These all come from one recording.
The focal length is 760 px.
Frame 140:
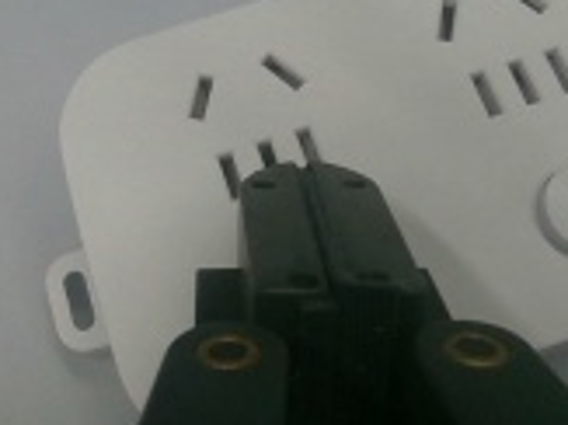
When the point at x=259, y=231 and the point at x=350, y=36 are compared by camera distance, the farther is the point at x=350, y=36.
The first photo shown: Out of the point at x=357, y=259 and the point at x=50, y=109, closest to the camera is the point at x=357, y=259.
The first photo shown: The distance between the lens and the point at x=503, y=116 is 12 centimeters.
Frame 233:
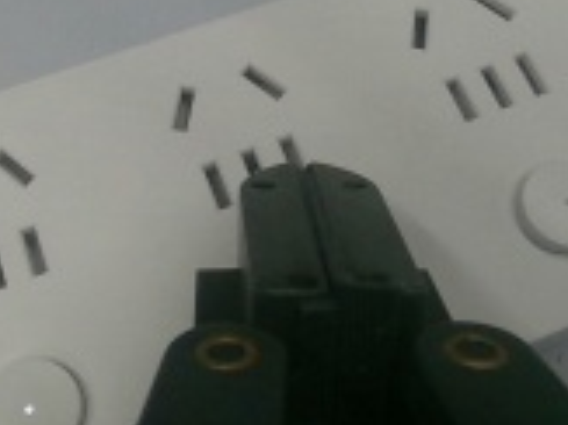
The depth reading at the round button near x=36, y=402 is 10 centimeters.
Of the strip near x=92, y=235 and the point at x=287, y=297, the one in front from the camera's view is the point at x=287, y=297.
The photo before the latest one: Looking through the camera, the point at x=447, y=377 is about 7 centimeters away.
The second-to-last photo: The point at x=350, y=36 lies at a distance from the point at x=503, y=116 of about 3 centimeters.
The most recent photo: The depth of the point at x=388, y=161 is 12 centimeters.
